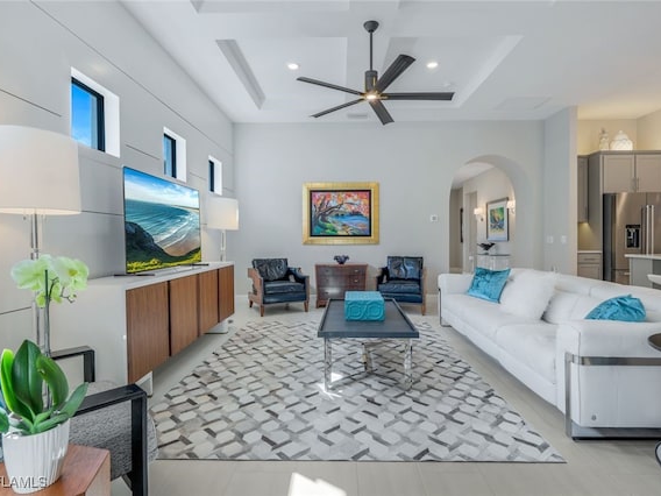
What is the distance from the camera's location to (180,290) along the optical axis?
3037 millimetres

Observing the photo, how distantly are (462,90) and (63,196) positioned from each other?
5.29m

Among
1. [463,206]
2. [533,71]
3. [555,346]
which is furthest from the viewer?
[463,206]

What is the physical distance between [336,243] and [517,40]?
12.9 feet

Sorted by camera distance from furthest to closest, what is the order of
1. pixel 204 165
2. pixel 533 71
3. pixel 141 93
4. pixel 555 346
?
pixel 204 165, pixel 533 71, pixel 141 93, pixel 555 346

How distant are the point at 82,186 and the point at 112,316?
1075 millimetres

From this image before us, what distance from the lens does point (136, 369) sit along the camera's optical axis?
2.34 m

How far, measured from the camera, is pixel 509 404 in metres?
2.33

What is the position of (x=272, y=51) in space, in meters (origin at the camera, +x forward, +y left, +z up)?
(3.97, 0.69, 2.37)

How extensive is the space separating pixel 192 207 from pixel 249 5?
212 centimetres

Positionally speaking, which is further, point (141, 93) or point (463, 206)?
point (463, 206)

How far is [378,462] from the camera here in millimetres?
1761

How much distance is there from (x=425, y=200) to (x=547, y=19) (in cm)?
332

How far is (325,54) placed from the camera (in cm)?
403

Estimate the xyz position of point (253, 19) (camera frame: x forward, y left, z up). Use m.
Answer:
(3.09, 0.72, 2.15)

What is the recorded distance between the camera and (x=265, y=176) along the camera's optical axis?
20.4 ft

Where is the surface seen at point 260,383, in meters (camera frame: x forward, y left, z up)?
(2.74, 0.58, -1.13)

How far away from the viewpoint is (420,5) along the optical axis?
2.90 meters

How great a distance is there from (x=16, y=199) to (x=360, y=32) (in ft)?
10.3

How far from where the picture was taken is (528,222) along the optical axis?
6026 millimetres

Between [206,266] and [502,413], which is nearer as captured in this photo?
[502,413]

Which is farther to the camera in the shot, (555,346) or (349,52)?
(349,52)

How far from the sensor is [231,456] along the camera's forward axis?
184cm
